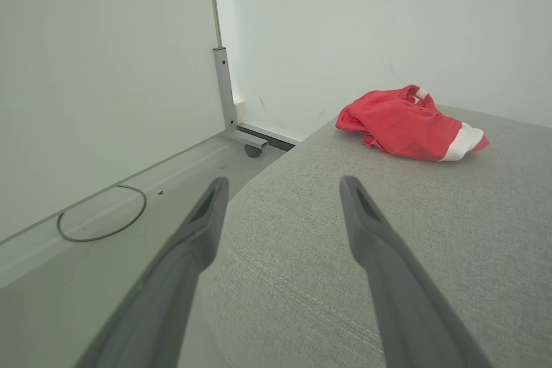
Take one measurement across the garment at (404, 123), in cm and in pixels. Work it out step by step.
True span ≈ 16.2 cm
Endpoints: (361, 97), (461, 158)
Apparent span = sqrt((461 - 361)^2 + (158 - 97)^2) = 117 px
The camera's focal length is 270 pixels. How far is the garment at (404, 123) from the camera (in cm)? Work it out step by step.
Depth = focal length * true span / apparent span = 270 * 16.2 / 117 = 37.4 cm
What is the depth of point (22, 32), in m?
0.512
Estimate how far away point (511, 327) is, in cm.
19.4
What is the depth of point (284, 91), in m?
0.933
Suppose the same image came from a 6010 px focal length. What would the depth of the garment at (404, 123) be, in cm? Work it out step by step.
Depth = focal length * true span / apparent span = 6010 * 16.2 / 117 = 832.2 cm
